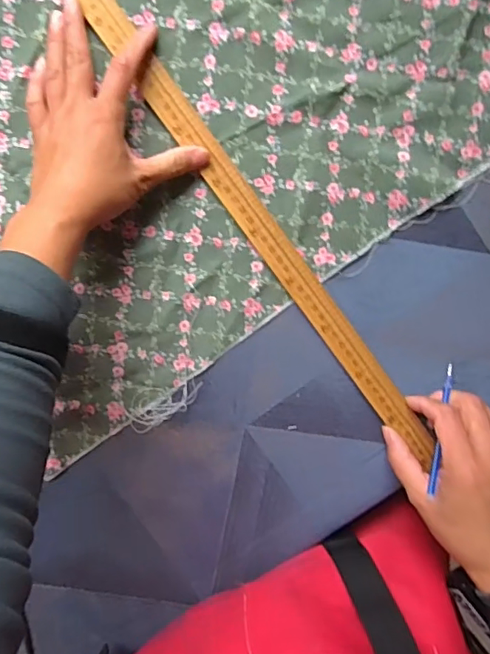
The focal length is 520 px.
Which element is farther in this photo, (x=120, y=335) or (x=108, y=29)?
(x=120, y=335)

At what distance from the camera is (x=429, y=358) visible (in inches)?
17.82

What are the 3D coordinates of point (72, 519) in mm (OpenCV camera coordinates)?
(-156, 172, 474)

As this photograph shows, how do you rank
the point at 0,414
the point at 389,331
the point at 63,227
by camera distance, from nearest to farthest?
the point at 0,414 → the point at 63,227 → the point at 389,331

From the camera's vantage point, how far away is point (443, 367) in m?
0.453

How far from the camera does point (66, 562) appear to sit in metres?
0.486

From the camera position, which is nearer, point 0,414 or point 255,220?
point 0,414

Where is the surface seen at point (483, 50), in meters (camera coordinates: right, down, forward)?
(0.184, -0.214, 0.398)

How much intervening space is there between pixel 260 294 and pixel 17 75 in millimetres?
257

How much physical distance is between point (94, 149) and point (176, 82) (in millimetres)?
92

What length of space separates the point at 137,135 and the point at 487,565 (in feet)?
1.351

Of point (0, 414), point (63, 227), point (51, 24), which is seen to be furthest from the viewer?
point (51, 24)

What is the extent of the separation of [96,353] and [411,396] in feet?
0.873

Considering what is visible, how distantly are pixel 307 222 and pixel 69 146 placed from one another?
0.193 m

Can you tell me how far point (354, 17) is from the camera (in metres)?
0.383

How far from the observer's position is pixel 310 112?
0.396m

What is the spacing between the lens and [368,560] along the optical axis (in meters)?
0.467

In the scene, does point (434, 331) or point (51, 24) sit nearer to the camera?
point (51, 24)

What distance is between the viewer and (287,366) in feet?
1.476

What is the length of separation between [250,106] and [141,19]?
0.345ft

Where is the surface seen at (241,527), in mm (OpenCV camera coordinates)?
(-5, 177, 485)

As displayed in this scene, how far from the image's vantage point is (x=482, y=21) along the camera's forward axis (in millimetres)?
392

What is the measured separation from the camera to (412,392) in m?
0.455
